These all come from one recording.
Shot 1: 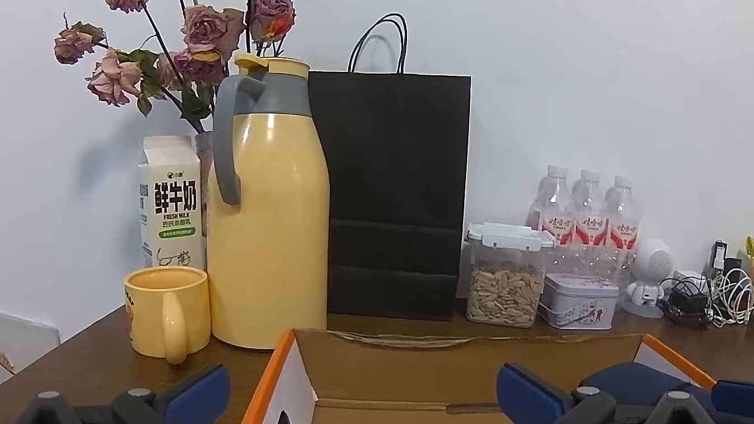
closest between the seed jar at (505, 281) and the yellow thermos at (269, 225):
yellow thermos
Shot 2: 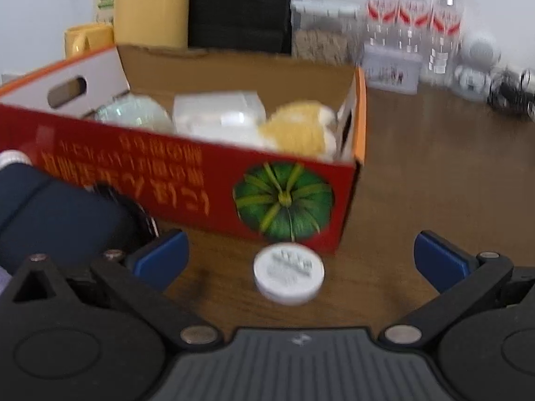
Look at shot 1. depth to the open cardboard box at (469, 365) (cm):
33.5
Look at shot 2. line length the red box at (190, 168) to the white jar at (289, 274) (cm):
8.5
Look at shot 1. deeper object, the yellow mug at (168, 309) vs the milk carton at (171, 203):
milk carton
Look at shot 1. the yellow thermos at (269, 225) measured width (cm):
13.4
